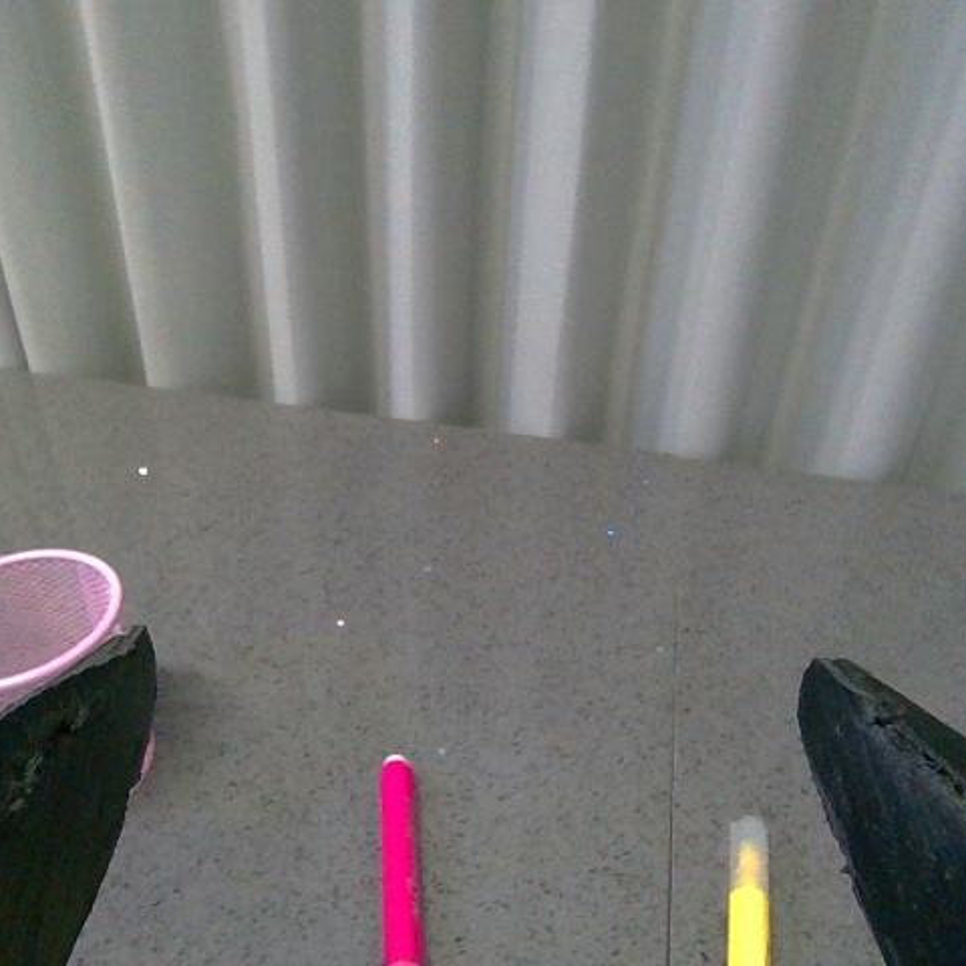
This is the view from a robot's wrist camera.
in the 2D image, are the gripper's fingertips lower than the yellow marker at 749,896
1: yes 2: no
2
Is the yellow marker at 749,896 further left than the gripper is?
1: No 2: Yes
1
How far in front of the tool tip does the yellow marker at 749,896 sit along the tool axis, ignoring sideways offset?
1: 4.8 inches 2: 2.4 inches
1
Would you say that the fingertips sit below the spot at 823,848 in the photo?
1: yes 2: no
2
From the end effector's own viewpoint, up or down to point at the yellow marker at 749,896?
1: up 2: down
2
